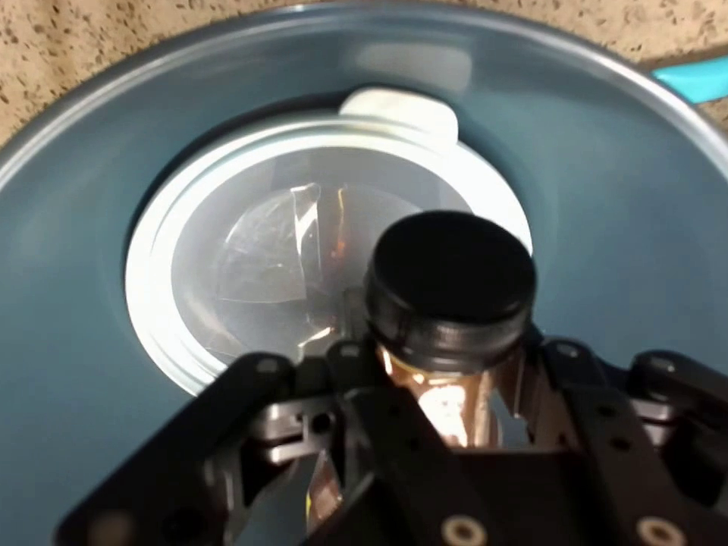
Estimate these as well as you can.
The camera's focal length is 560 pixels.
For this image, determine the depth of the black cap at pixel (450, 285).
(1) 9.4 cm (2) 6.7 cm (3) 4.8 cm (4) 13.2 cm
4
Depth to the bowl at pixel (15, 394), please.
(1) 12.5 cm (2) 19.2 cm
2
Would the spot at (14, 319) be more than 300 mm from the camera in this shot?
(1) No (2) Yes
1
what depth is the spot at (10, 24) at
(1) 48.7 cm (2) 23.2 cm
2
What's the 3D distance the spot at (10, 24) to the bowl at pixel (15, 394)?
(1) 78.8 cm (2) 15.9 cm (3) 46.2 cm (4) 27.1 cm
2
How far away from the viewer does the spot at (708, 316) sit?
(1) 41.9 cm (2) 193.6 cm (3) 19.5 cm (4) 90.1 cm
3
